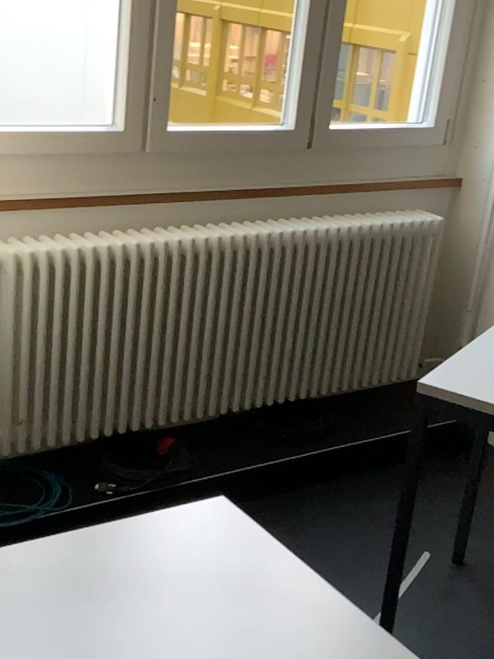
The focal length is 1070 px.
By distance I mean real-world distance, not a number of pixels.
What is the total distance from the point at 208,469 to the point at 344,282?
0.77 meters

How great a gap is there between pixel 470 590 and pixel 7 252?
1.56 metres

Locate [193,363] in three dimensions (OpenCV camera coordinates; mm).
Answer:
(-164, 104, 3261)

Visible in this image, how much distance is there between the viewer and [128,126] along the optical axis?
302 cm

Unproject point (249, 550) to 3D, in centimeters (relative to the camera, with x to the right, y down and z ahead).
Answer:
(0, 34, 164)

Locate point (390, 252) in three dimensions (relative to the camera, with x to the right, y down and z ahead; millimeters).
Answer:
(475, -255, 3574)

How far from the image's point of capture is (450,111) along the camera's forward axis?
378 centimetres

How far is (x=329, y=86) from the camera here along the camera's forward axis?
11.2 ft

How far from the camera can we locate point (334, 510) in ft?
10.6

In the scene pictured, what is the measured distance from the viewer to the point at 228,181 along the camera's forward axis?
326 centimetres

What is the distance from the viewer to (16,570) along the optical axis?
1.53 metres

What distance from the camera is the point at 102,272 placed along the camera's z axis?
9.73 feet

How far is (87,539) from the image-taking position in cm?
162

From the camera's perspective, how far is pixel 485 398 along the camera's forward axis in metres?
2.37
